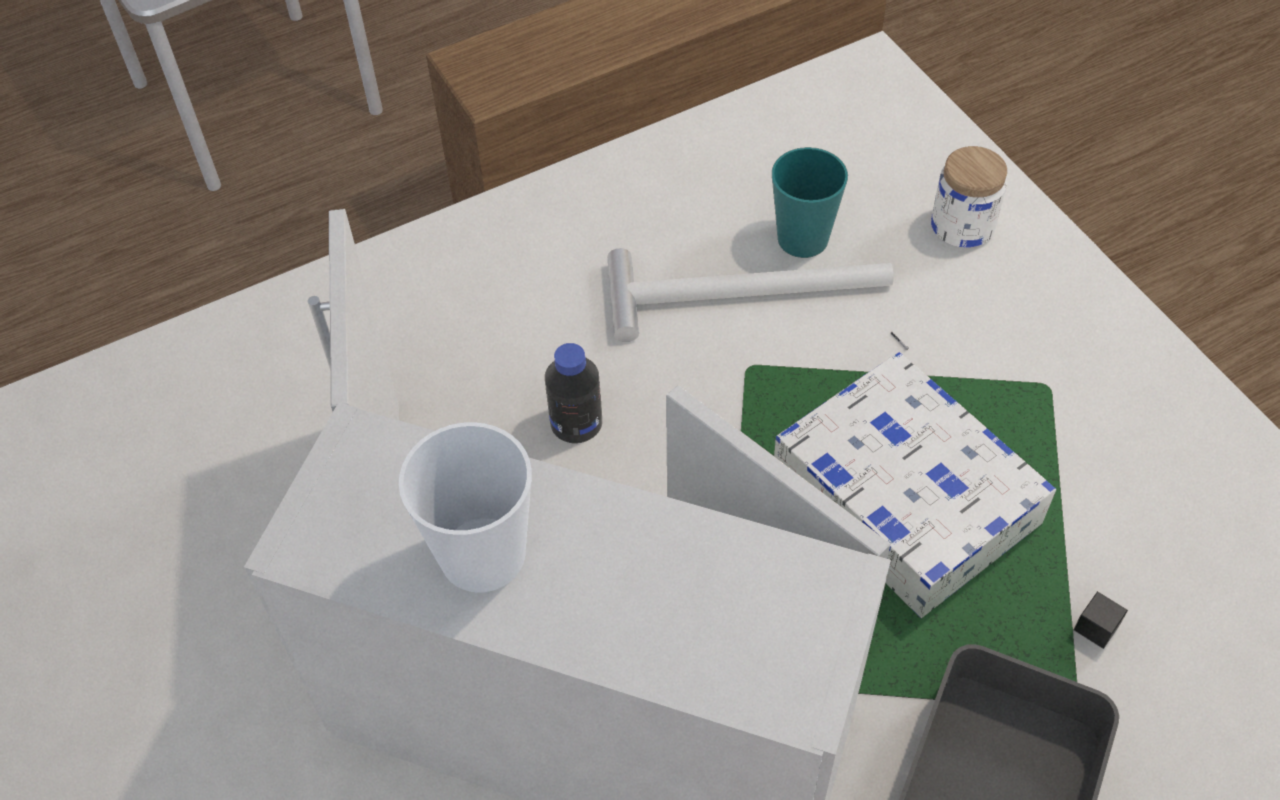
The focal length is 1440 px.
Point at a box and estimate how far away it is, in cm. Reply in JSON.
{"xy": [918, 478], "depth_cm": 134.8}
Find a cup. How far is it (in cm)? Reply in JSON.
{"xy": [469, 497], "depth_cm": 103.8}
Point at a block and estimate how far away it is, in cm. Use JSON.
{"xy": [1100, 619], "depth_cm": 129.5}
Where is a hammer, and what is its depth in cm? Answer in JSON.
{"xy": [724, 287], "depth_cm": 154.5}
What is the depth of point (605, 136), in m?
2.585
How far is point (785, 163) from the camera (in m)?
1.555
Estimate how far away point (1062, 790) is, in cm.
123.3
